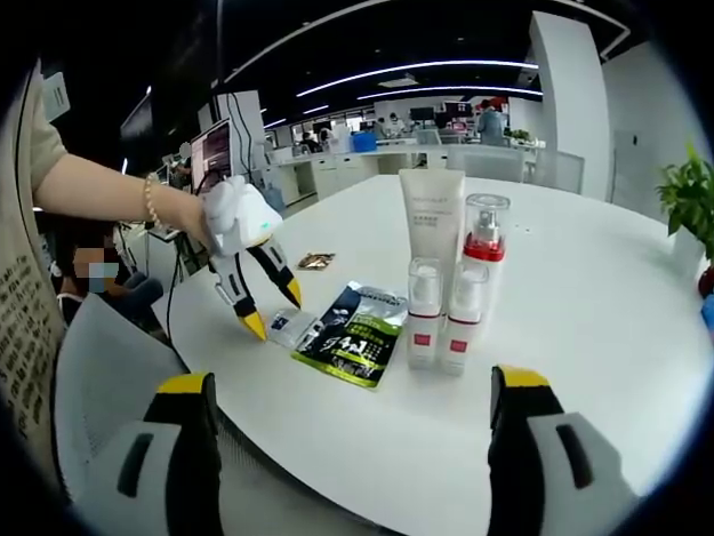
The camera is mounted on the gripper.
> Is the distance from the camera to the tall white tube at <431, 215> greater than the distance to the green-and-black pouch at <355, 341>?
nope
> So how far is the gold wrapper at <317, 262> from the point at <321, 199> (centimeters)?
288.3 cm
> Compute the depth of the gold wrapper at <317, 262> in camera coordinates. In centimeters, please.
47.5 cm
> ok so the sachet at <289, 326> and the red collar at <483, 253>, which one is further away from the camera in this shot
the sachet
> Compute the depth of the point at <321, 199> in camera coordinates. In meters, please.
3.175 m
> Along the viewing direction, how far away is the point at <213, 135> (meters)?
0.572 m
